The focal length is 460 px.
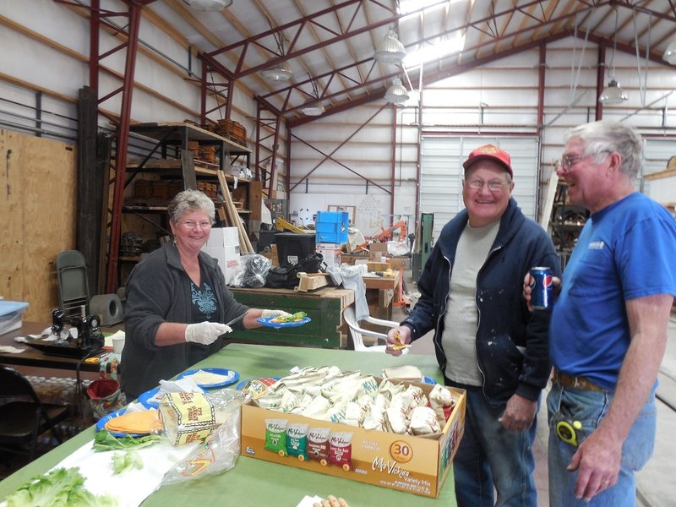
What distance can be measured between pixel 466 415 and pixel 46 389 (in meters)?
3.09

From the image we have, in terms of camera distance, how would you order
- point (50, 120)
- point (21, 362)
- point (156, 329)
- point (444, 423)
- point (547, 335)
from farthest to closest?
point (50, 120), point (21, 362), point (156, 329), point (547, 335), point (444, 423)

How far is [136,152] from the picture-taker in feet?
23.4

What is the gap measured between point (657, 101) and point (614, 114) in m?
1.11

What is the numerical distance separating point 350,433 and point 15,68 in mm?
5675

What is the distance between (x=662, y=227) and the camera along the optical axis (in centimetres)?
123

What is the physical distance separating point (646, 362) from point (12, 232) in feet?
18.4

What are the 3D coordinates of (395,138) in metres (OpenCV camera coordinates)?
(1.78, -3.55, 14.25)

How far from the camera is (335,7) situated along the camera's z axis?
27.3 ft

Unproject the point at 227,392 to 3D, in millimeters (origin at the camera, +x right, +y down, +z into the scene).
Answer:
(-389, 491, 1637)

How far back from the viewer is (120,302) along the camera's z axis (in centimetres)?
561

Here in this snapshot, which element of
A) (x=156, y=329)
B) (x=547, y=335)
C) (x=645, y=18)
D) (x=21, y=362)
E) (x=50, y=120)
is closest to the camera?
(x=547, y=335)

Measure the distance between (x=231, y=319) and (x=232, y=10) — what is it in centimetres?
703

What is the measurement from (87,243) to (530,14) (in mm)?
10788

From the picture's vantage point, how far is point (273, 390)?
1442 millimetres

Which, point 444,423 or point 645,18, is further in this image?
point 645,18

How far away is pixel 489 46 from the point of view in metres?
13.1

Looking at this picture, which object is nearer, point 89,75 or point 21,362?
point 21,362

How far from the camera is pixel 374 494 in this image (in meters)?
1.12

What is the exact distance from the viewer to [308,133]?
14.6 metres

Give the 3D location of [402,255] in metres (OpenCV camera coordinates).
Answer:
(1.18, 0.04, 8.45)

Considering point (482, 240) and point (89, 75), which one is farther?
point (89, 75)

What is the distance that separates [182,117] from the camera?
859 cm
